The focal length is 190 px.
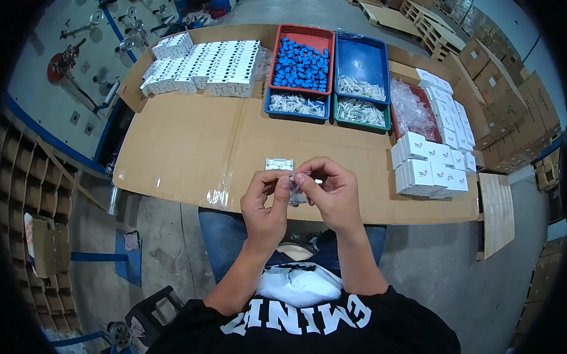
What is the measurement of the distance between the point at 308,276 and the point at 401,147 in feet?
1.688

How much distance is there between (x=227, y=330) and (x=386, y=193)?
24.24 inches

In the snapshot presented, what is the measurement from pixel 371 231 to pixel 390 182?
0.189 m

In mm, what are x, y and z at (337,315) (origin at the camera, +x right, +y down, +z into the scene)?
(100, 258, 271)

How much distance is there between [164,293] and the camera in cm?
107.4

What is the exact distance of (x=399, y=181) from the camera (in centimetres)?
57.1

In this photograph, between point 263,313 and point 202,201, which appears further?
point 202,201

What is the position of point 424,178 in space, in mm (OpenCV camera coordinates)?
(444, 8, 474)

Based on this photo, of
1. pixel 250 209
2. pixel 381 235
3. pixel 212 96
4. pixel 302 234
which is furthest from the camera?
pixel 302 234

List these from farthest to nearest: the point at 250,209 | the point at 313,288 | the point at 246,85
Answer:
1. the point at 246,85
2. the point at 313,288
3. the point at 250,209

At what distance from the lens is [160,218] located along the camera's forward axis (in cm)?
125.5

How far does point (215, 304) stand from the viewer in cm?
30.4

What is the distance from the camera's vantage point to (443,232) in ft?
3.893

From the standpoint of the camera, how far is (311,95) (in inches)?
26.75

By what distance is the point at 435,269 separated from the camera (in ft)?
3.613

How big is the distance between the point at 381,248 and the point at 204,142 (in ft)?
2.403

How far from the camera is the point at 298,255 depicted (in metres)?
0.604

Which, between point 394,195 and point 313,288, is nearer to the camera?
point 313,288

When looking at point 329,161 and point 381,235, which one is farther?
point 381,235

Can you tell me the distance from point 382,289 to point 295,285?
0.649 feet

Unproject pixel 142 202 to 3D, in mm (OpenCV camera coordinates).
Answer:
(-1202, 221, 1280)

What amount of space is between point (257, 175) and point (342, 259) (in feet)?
0.738

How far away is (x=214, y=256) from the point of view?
51.9 centimetres
